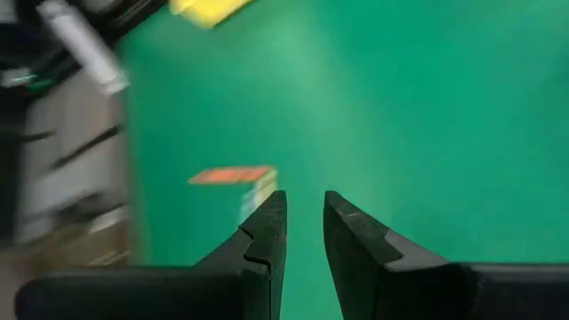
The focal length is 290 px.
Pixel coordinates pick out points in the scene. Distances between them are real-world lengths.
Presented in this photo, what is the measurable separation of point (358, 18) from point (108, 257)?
42.7cm

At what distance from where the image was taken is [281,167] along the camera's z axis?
30.6 centimetres

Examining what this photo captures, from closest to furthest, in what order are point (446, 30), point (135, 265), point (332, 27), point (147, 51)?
point (446, 30)
point (332, 27)
point (135, 265)
point (147, 51)

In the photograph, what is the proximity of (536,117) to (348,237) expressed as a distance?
24.0cm

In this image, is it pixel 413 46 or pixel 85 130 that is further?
pixel 85 130

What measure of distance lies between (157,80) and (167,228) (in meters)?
0.22

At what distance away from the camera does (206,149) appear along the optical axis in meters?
0.35

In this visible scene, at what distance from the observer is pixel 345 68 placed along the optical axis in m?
0.31

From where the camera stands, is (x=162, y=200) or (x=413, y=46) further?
(x=162, y=200)

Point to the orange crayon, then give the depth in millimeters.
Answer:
(234, 174), 328 millimeters

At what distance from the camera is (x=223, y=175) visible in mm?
334

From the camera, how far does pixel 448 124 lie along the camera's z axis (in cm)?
25.0

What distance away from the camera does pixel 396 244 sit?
0.221 ft

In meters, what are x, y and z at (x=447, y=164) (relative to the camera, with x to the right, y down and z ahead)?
(0.139, 0.005, 0.242)

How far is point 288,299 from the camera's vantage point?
26.7 cm

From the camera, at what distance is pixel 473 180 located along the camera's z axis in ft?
0.76

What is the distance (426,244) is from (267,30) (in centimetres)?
30.0

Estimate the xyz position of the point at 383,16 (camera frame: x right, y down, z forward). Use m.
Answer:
(0.107, -0.149, 0.302)
